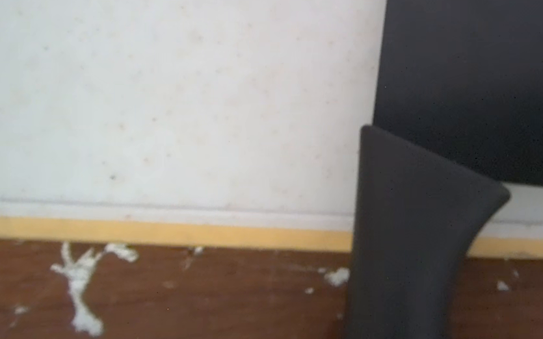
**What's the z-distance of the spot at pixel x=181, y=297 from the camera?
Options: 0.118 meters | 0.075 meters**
0.118 meters

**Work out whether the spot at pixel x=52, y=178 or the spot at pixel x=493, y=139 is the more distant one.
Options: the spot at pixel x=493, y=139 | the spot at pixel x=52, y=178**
the spot at pixel x=52, y=178

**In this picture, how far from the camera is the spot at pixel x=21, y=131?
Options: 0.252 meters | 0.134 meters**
0.134 meters

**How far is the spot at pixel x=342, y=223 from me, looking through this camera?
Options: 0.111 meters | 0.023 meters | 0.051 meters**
0.111 meters

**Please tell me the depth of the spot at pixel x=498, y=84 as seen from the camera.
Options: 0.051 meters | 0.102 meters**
0.102 meters

